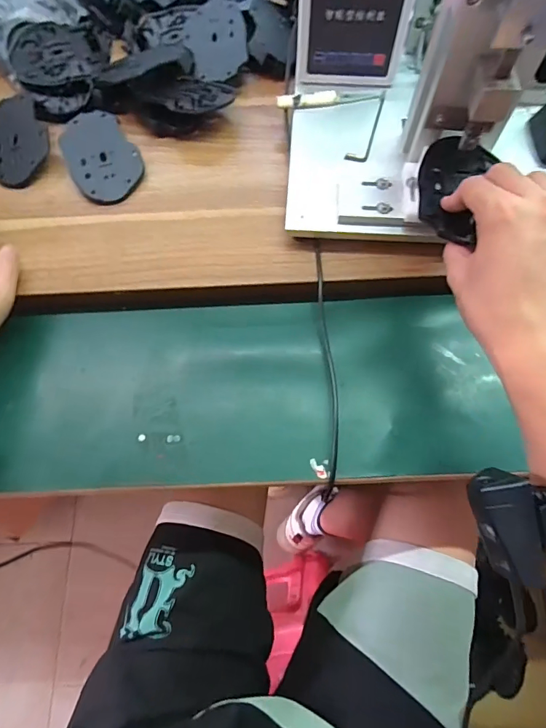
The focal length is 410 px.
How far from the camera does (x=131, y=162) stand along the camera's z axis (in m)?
0.446

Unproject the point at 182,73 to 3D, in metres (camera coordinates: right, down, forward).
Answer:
(-0.104, -0.337, 0.480)

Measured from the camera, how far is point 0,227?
423 mm

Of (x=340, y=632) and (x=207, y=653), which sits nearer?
(x=207, y=653)

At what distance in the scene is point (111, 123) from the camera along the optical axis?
0.458m

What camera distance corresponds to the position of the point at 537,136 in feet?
1.383

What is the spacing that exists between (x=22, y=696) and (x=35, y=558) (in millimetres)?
286

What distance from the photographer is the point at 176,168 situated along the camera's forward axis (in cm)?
46.3

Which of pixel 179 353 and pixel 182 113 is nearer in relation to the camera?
pixel 179 353

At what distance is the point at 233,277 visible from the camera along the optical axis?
40.4 cm

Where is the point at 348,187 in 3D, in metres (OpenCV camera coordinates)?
(0.073, -0.171, 0.402)

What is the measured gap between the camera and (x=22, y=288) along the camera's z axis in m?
0.394

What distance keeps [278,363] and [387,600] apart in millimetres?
293

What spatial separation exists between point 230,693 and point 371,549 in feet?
0.695

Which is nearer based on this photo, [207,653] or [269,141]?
[207,653]

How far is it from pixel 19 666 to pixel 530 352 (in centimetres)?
121.9

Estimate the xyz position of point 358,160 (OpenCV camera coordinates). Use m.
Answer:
(0.086, -0.207, 0.420)

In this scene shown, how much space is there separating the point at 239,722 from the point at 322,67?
2.186 ft

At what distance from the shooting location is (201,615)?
42.4cm

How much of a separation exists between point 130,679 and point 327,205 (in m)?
0.491

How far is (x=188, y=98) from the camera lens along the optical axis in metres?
0.452
